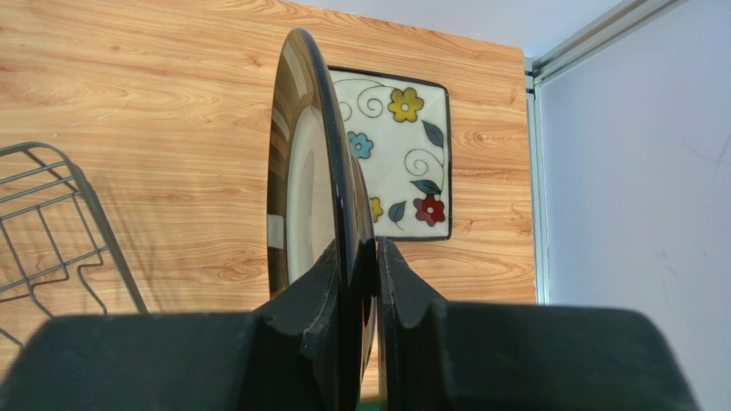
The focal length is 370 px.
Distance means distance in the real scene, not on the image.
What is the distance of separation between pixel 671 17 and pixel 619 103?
0.340 feet

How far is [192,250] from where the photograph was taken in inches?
15.81

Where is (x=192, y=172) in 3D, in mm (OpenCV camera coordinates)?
(-189, -36, 412)

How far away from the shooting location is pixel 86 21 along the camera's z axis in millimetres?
401

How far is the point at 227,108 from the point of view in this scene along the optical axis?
1.417 ft

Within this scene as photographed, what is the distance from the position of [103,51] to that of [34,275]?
0.805ft

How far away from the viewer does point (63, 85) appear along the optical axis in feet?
1.268

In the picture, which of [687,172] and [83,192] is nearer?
[83,192]

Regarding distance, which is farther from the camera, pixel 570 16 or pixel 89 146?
pixel 570 16

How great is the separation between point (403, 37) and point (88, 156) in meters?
0.411

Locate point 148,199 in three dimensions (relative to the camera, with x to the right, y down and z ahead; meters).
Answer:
(-0.229, -0.005, 0.396)

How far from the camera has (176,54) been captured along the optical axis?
423mm

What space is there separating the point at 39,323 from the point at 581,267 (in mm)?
657

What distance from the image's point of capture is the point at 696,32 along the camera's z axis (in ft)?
1.320

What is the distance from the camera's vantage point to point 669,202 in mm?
424

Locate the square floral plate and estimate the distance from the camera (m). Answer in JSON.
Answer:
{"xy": [403, 162], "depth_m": 0.476}

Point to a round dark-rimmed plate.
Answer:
(309, 171)

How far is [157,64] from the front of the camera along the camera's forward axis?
16.37 inches
